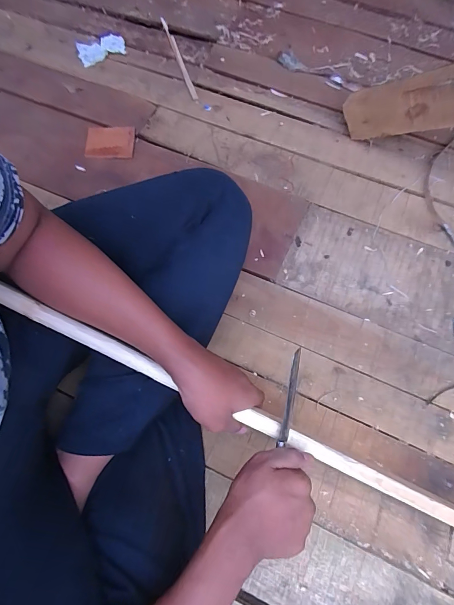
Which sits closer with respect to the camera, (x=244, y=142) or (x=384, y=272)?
(x=384, y=272)

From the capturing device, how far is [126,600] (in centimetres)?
35.5

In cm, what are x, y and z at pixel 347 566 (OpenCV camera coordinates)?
(16.3, 35.8, 46.6)

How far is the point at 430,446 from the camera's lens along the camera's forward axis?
1.730 ft

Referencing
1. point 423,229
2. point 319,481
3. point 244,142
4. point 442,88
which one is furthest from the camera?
point 244,142

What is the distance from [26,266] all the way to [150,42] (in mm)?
832

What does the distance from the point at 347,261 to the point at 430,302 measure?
0.535 feet

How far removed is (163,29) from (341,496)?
1125 mm

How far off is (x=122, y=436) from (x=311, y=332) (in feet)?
1.123

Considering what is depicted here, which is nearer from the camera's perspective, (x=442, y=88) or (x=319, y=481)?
(x=319, y=481)

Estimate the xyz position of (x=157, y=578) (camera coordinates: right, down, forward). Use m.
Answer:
(-0.075, 0.299, 0.373)

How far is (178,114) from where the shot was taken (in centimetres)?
80.1

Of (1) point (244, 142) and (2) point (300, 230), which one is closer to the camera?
(2) point (300, 230)

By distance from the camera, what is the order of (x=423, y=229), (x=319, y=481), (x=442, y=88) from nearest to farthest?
(x=319, y=481) < (x=442, y=88) < (x=423, y=229)

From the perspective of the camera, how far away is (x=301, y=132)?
2.547ft

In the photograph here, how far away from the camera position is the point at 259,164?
734 millimetres

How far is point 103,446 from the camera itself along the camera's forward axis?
0.450 meters

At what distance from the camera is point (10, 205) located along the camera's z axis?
13.42 inches

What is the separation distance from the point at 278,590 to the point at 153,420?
0.936 ft

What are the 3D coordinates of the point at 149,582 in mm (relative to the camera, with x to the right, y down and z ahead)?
(-83, 300, 369)

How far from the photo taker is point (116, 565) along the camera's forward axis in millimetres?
378

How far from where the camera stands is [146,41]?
0.900m

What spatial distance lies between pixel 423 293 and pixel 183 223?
0.467 meters
